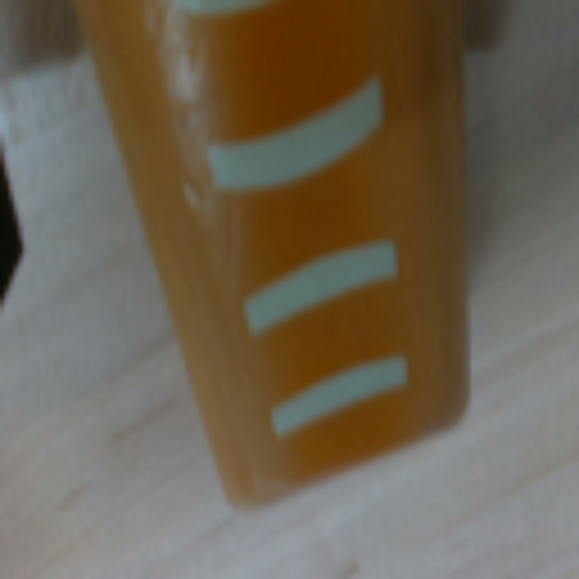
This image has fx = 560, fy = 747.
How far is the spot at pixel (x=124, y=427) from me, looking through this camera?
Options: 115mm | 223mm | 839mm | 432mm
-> 115mm
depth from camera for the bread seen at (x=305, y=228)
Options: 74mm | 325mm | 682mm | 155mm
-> 74mm
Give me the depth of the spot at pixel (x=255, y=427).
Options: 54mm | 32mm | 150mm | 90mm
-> 90mm
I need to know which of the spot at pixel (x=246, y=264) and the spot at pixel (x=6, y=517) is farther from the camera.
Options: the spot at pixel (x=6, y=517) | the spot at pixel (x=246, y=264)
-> the spot at pixel (x=6, y=517)
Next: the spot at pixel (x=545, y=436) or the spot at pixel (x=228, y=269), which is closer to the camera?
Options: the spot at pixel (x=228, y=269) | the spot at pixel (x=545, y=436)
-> the spot at pixel (x=228, y=269)
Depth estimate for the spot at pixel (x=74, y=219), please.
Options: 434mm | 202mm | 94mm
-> 94mm
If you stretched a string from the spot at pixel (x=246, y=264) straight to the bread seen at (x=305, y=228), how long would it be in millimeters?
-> 9mm
